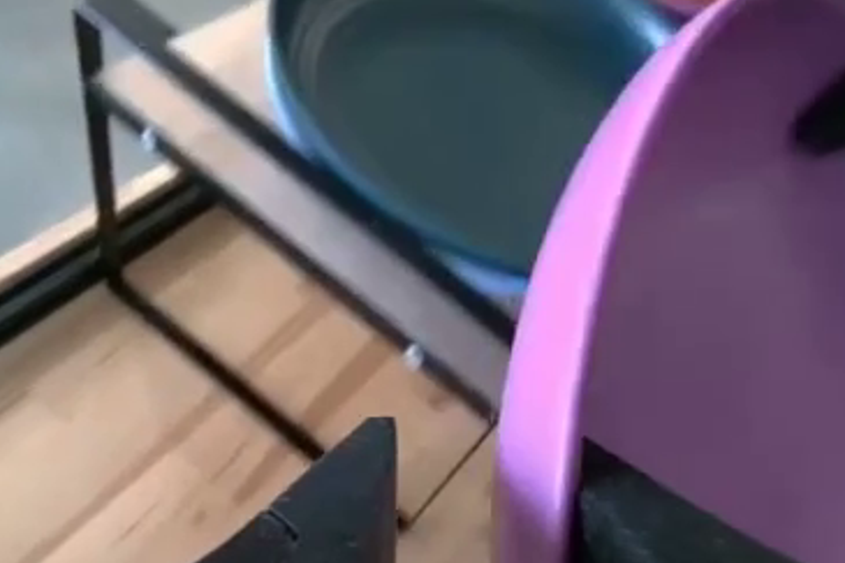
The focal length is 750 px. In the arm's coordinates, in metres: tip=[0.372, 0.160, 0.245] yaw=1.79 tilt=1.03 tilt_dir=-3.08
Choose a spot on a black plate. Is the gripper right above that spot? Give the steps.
Black plate: pixel (461, 47)
Going straight down, the gripper lands at: (472, 452)
Gap right in the image ≈ 0.034 m
Gap up in the image ≈ 0.234 m
Image right, in the arm's axes = (cos(yaw), sin(yaw)) = (cos(1.79), sin(1.79)) = (-0.217, 0.976)
Image up, in the arm's axes = (-sin(yaw), cos(yaw)) = (-0.976, -0.217)
Move = gap right * image right + gap up * image up = 0.034 * (-0.217, 0.976) + 0.234 * (-0.976, -0.217) = (-0.236, -0.018) m
Target = tip + move = (0.372, 0.160) + (-0.236, -0.018) = (0.136, 0.142) m
Distance to move = sqrt((-0.236)^2 + (-0.018)^2) = 0.237 m
Lined up (within 0.02 m)? 0.237 >= 0.02, so no
